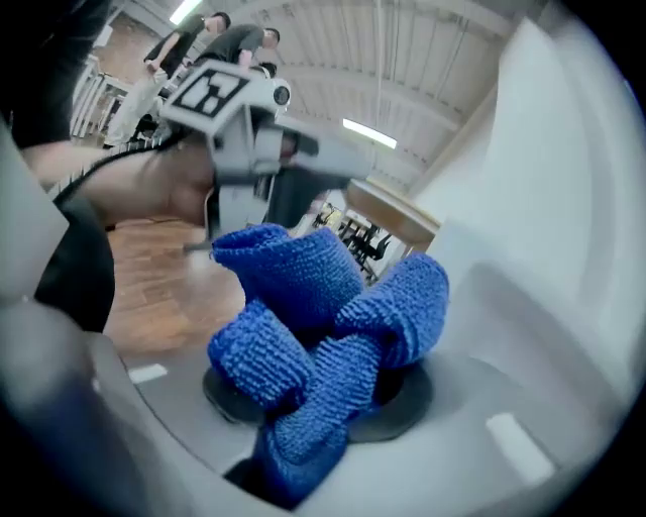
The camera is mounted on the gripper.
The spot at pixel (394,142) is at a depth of 8 ft.
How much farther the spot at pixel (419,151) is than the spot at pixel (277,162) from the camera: 8 ft.
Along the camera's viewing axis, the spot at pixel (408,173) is 12 ft out.
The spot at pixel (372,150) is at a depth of 12 ft.
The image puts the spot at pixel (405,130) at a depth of 8 ft.
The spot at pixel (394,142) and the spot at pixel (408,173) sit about 5 ft from each other.
